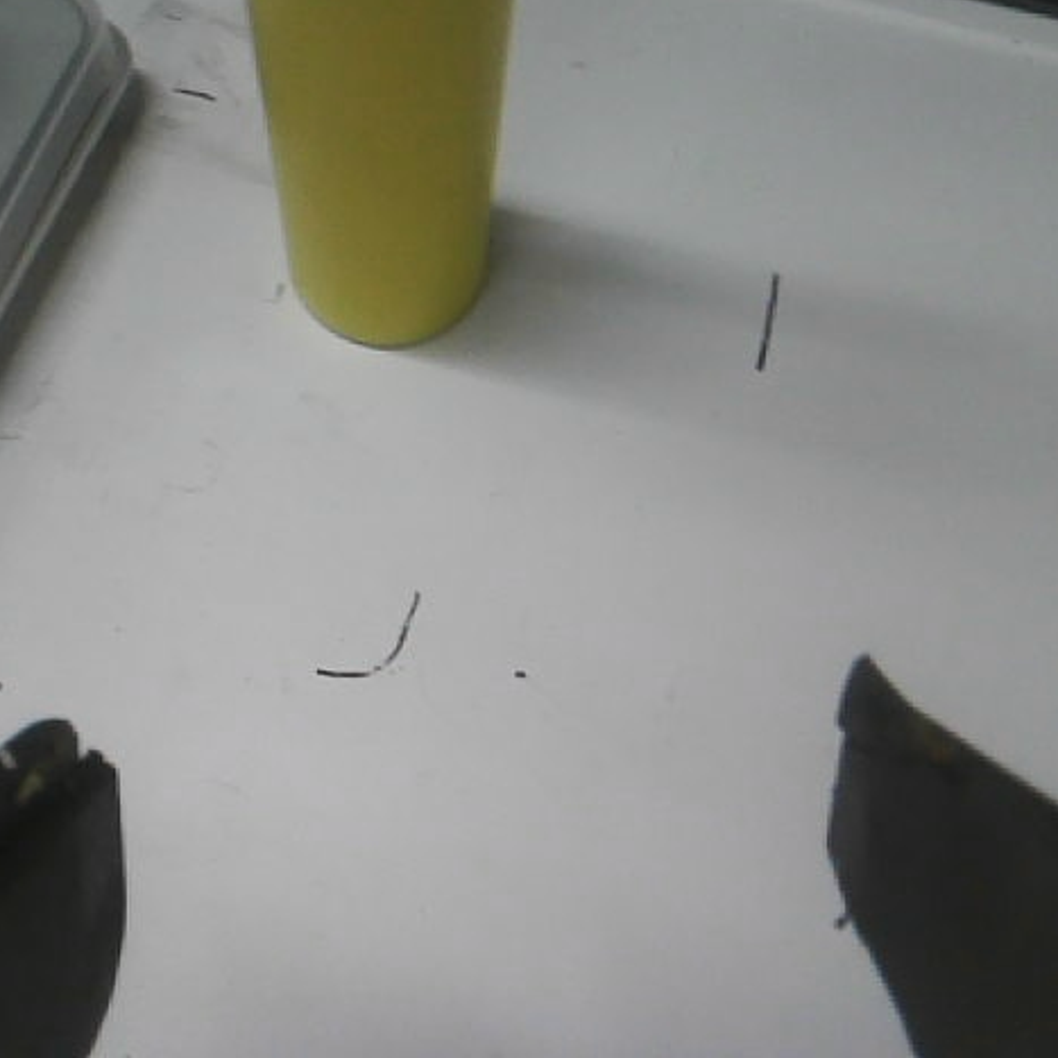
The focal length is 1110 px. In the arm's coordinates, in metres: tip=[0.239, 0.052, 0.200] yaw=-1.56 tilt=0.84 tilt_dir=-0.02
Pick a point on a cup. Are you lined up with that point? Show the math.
Cup: at (379, 62)
Spot straight below the gripper: (446, 957)
Gap right in the picture ≈ -0.015 m
Gap up in the picture ≈ 0.170 m
Picture right, in the arm's axes = (cos(yaw), sin(yaw)) = (cos(-1.56), sin(-1.56)) = (0.011, -1.000)
Picture up, in the arm's axes = (-sin(yaw), cos(yaw)) = (1.000, 0.011)
Move = gap right * picture right + gap up * picture up = -0.015 * (0.011, -1.000) + 0.170 * (1.000, 0.011) = (0.170, 0.017) m
Goal = tip + move = (0.239, 0.052) + (0.170, 0.017) = (0.409, 0.069) m
Distance to move = sqrt(0.170^2 + 0.017^2) = 0.171 m
Lined up (within 0.02 m)? 0.171 >= 0.02, so no
